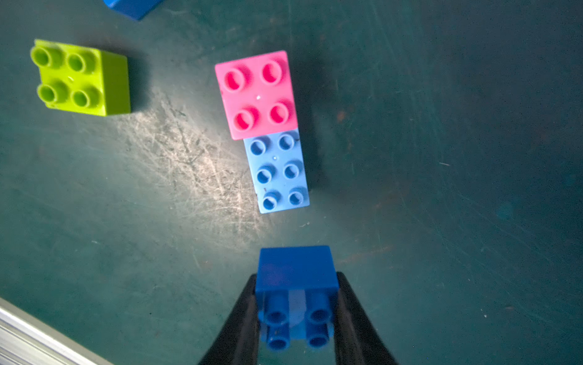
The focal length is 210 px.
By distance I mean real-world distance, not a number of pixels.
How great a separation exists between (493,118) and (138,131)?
0.235 m

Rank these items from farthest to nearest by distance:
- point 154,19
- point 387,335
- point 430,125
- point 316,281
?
point 387,335, point 430,125, point 154,19, point 316,281

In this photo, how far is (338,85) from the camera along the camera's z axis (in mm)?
130

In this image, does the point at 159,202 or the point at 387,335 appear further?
the point at 387,335

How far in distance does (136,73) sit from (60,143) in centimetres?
7.0

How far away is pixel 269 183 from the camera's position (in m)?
0.124

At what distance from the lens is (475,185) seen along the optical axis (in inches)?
6.01

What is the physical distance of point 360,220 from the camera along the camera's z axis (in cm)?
15.9

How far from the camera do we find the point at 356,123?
138 millimetres

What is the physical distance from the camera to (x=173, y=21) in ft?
0.388

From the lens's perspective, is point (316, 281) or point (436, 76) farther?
point (436, 76)

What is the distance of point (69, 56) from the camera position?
10.2cm

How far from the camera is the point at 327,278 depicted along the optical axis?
81 millimetres

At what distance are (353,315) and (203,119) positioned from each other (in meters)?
0.128

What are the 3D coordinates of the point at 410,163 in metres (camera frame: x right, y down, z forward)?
(0.083, -0.013, 0.147)

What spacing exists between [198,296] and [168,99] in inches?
5.67

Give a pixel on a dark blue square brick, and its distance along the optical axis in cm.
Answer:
(296, 269), 8.4 cm

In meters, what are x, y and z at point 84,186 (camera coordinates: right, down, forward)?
(-0.145, 0.003, 0.146)
